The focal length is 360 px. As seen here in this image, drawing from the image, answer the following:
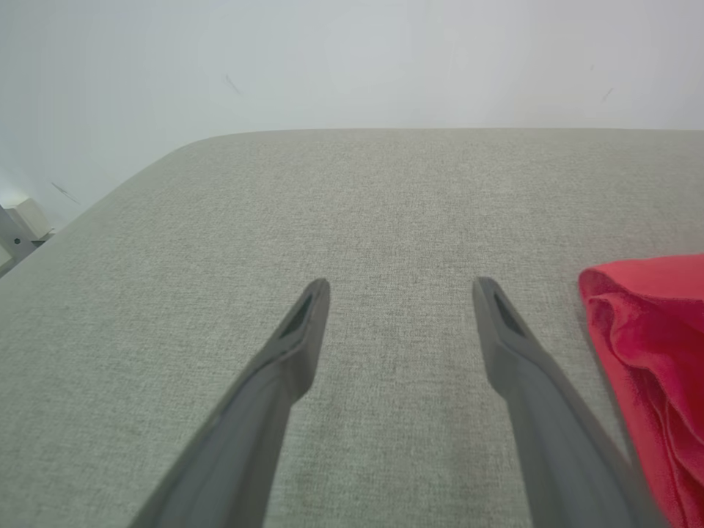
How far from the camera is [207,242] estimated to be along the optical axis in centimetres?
26.2

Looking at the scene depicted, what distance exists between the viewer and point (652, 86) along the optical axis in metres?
0.482

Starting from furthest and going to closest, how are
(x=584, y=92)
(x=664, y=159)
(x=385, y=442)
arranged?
(x=584, y=92) > (x=664, y=159) > (x=385, y=442)

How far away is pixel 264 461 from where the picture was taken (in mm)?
68

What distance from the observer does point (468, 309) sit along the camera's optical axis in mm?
181

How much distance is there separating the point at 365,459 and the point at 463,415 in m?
0.045

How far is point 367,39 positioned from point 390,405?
21.64 inches

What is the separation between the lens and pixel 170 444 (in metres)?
0.158

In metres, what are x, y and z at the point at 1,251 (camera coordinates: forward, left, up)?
(0.746, 0.681, 0.025)

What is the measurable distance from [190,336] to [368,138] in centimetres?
27.0

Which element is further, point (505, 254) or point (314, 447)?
point (505, 254)

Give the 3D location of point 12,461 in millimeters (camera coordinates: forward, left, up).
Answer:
(165, 153, -89)

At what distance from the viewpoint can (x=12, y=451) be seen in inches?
6.63

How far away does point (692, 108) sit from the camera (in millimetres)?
483

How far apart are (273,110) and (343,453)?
59.6 cm

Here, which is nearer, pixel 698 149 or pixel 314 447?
pixel 314 447

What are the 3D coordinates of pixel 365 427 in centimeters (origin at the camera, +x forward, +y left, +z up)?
(14.8, -0.6, -7.0)

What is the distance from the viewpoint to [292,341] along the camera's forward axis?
0.084 m

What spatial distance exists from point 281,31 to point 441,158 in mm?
389

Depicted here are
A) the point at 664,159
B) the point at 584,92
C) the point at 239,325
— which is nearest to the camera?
the point at 239,325

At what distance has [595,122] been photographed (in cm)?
53.0

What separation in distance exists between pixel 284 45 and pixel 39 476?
0.584 m

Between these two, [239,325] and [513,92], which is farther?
[513,92]
